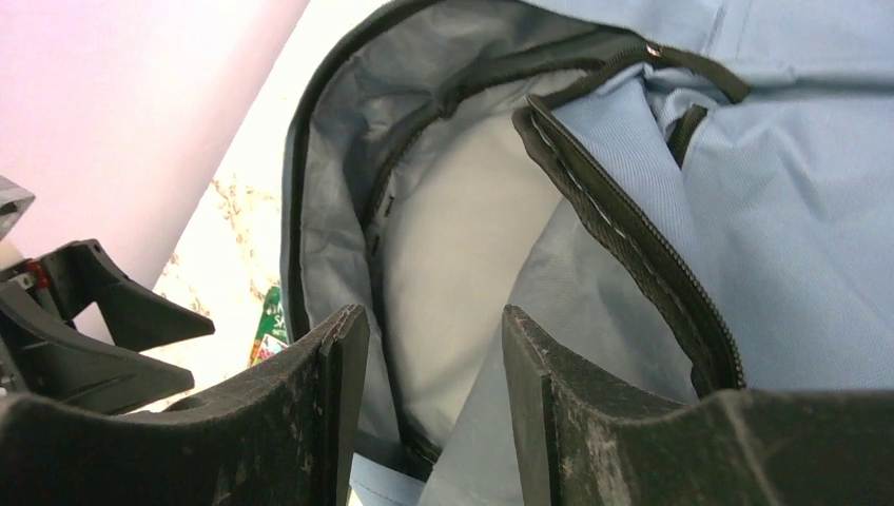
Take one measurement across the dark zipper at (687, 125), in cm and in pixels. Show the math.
Physical span ≈ 2.6 cm
Edge pixels: (673, 156), (697, 105)
Span in the image = √((697 - 673)² + (156 - 105)²) = 56 px
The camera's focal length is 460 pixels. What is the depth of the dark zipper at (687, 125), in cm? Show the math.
Distance from the camera = focal length · physical span / span in the image = 460 · 2.6 / 56 = 21.4 cm
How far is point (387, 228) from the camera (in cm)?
34.1
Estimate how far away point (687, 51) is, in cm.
21.9
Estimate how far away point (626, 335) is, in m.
0.187
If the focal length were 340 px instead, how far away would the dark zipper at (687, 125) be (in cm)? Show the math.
Distance from the camera = focal length · physical span / span in the image = 340 · 2.6 / 56 = 15.8 cm
